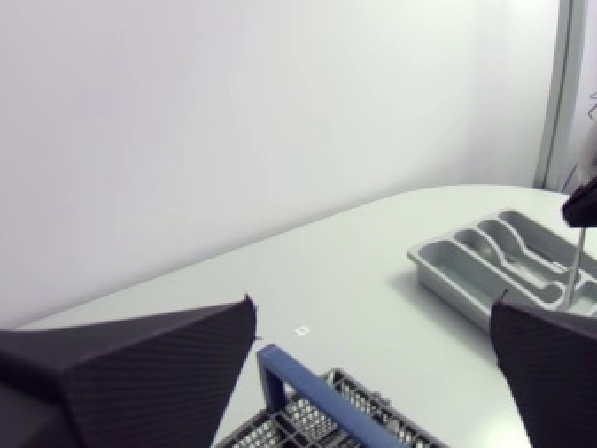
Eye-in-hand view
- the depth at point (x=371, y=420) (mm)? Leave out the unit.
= 219
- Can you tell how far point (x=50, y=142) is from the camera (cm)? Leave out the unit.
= 54.9
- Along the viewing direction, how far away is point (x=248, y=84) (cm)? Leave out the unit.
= 68.2
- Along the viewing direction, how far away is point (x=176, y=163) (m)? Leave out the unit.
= 0.680
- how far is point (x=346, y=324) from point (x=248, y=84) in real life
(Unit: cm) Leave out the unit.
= 44.0
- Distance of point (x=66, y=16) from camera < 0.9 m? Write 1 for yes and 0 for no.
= 1
